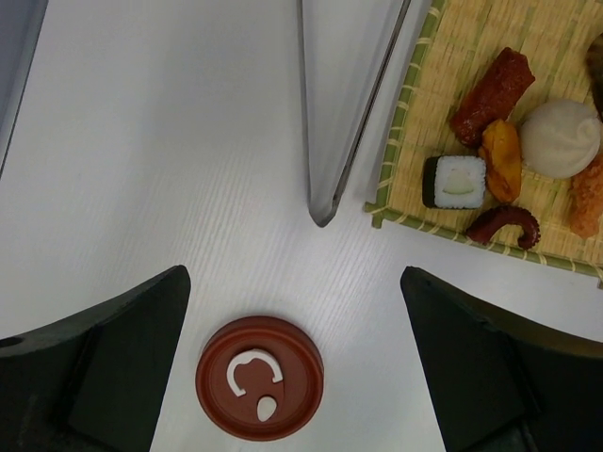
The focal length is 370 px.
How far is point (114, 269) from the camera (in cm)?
32.1
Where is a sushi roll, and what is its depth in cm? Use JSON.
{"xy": [453, 178], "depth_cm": 27.7}
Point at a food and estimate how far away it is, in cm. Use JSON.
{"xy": [491, 101], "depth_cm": 27.4}
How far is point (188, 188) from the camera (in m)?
0.31
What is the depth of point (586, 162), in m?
0.27
